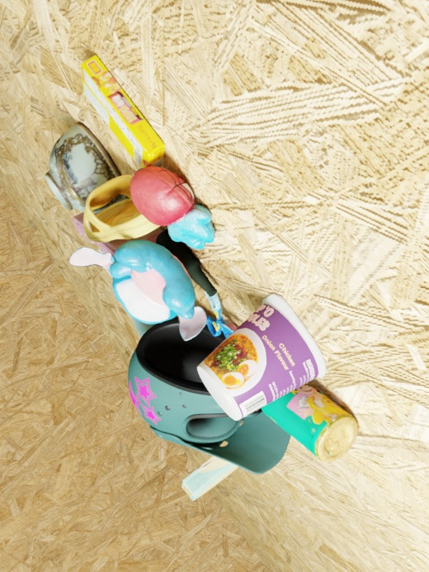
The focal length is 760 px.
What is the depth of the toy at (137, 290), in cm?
110.1
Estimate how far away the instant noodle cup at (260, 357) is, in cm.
93.2
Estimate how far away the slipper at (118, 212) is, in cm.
112.0
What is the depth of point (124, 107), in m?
0.96
